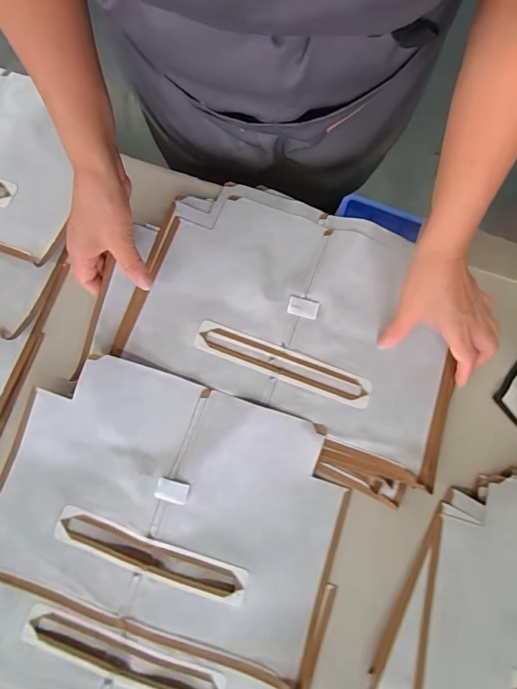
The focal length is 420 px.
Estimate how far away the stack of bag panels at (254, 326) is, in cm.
46.7
